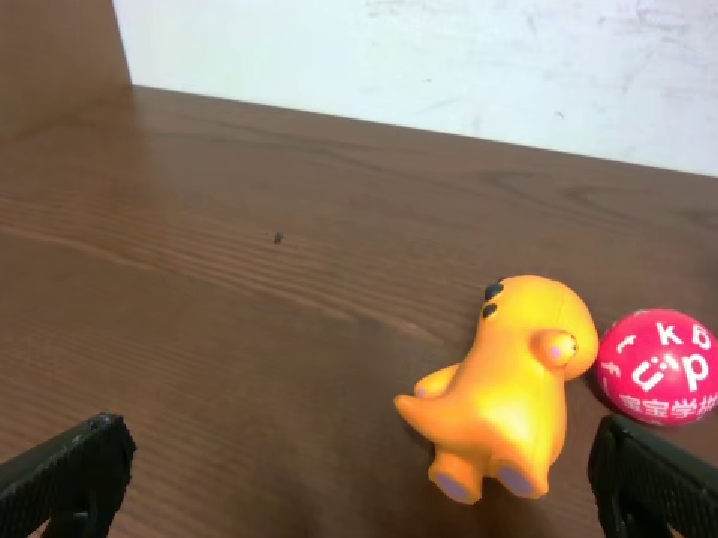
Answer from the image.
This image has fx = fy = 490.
Switching this landscape shot to portrait by rotating it 90 degrees to the right, is the orange dinosaur below or above the red ball?
Answer: Above
Would it be wrong to deny that the red ball is to the right of the orange dinosaur, from the camera's perspective?
Answer: Yes
